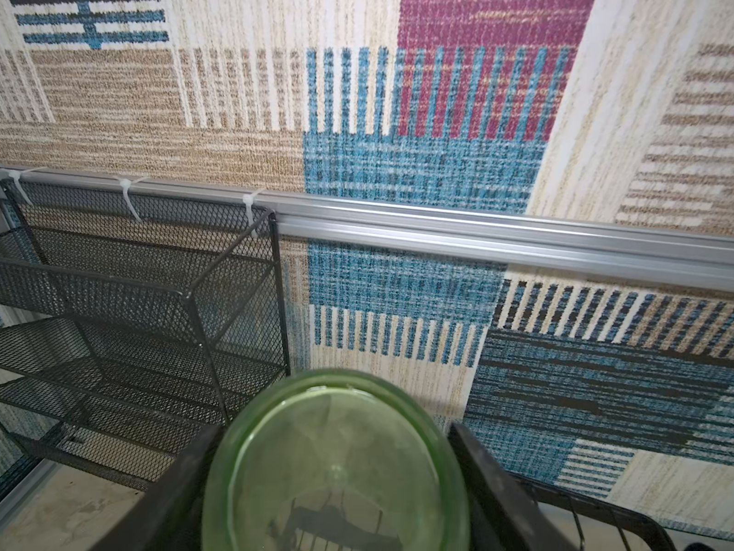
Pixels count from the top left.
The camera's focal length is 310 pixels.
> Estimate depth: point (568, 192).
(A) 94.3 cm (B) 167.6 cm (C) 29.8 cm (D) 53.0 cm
C
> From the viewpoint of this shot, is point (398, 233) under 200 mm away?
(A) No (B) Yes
A
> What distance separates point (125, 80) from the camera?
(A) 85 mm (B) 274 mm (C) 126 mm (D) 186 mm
B
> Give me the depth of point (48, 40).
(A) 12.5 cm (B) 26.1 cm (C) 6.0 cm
B
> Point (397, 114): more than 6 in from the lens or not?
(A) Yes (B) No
A
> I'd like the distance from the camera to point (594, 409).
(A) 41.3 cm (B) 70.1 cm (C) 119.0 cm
A
